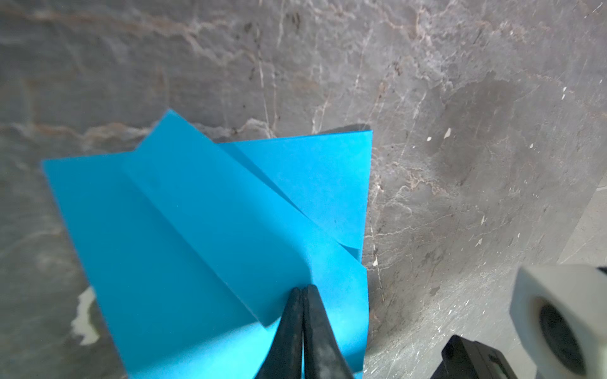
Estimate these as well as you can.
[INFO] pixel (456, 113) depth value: 116 millimetres.
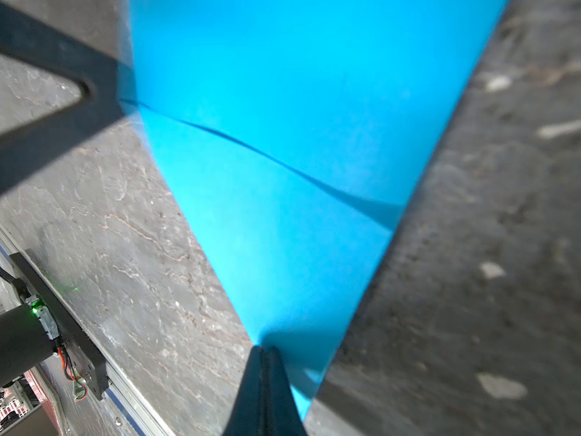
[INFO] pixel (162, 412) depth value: 181 millimetres.
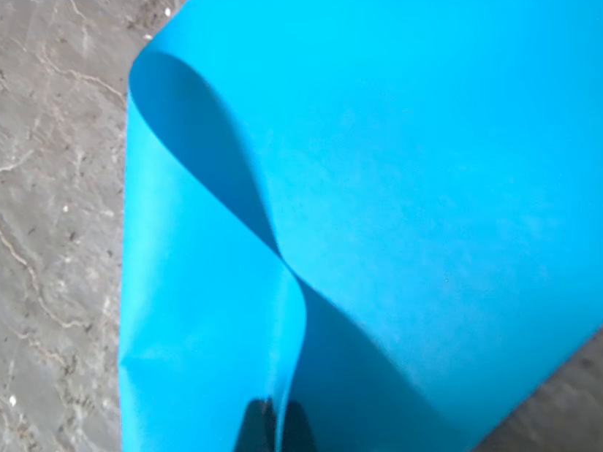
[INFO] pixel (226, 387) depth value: 108 millimetres.
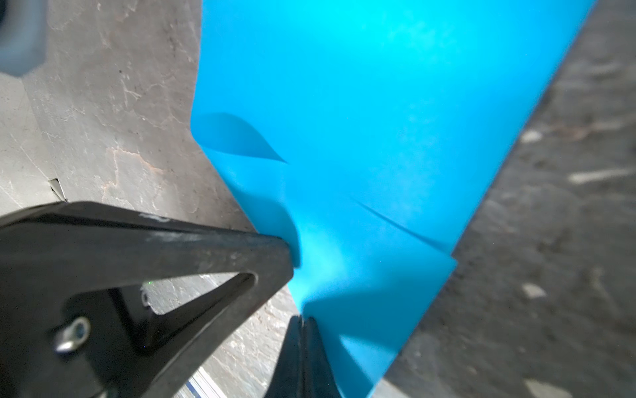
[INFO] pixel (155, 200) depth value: 159 millimetres.
